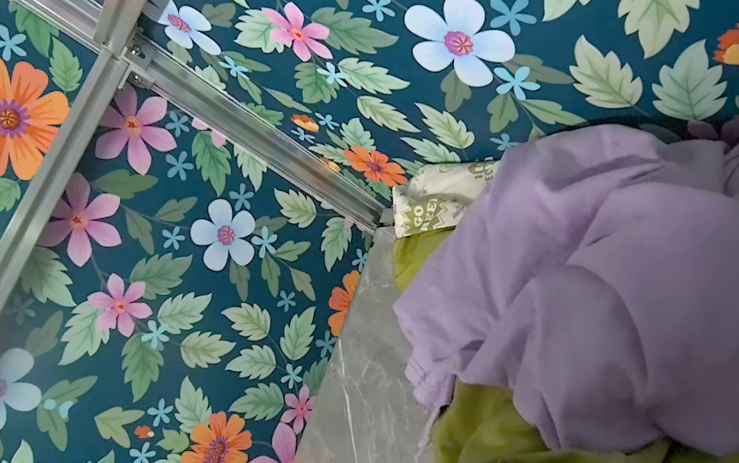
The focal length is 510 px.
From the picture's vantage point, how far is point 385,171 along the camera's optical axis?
670 mm

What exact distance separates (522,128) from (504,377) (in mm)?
210

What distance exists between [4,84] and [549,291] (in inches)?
23.18

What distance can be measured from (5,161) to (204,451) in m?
0.406

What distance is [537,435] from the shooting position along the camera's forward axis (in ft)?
1.032

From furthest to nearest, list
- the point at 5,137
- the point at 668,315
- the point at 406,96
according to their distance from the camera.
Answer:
1. the point at 5,137
2. the point at 406,96
3. the point at 668,315

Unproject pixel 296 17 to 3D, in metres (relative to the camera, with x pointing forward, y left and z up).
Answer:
(0.458, 0.063, 0.172)

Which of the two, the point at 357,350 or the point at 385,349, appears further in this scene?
the point at 357,350

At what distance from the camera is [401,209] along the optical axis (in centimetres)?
55.1

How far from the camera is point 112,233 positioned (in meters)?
0.613

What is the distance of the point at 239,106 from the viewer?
0.670 meters

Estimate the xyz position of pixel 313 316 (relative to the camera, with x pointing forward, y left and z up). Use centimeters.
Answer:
(76.4, 8.3, -12.2)

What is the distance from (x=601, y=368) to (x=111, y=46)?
0.574 m

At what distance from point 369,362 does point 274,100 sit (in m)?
0.316

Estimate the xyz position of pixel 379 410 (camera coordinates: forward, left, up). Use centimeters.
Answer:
(55.9, -1.3, -18.9)

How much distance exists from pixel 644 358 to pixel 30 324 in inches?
23.77

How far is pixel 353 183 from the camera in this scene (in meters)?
0.753

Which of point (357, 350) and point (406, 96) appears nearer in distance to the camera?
point (406, 96)

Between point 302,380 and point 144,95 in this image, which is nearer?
point 144,95

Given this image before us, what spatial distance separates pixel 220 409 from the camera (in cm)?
67.8

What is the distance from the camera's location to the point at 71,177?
590 mm

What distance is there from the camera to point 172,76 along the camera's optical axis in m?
0.631

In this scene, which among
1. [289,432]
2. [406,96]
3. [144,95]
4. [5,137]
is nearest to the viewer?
[406,96]
